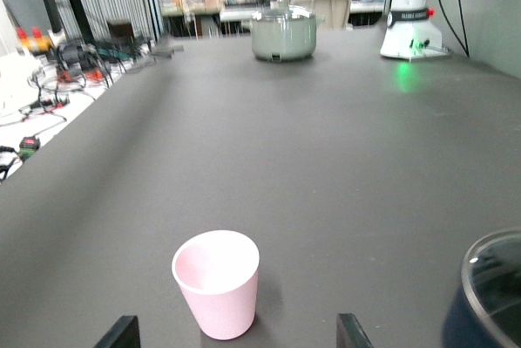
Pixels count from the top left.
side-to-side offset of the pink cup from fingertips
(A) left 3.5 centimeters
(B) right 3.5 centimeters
A
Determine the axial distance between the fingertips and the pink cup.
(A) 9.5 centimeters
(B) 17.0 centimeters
B
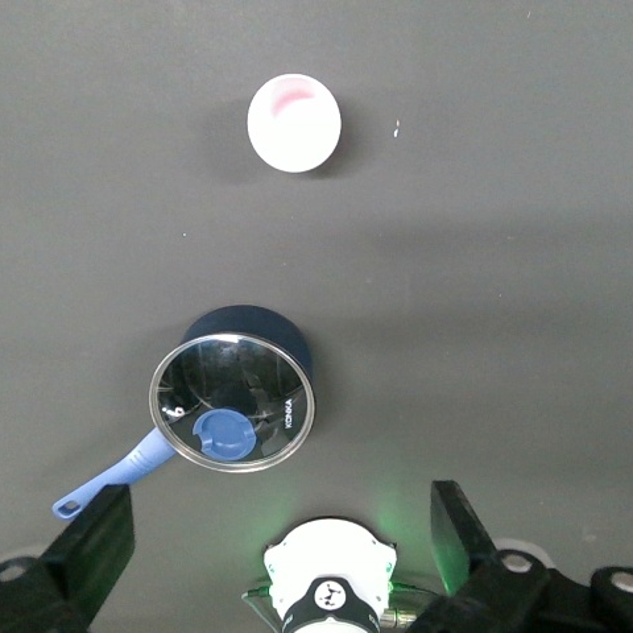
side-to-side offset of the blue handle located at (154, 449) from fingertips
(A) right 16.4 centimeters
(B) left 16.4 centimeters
B
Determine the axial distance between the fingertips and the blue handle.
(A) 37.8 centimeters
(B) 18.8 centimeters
A
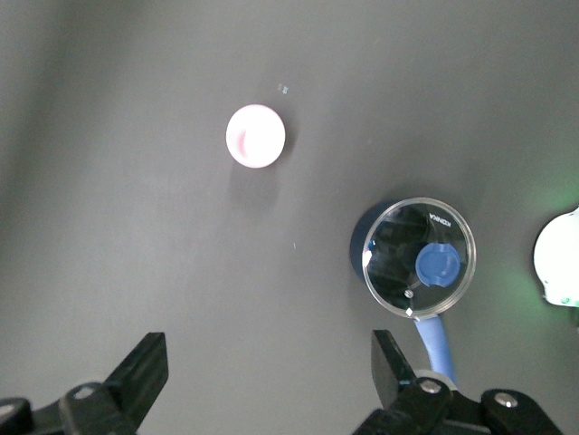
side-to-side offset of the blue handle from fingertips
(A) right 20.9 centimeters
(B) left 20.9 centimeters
A
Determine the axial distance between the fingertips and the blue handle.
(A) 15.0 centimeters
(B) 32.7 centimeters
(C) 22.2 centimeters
B
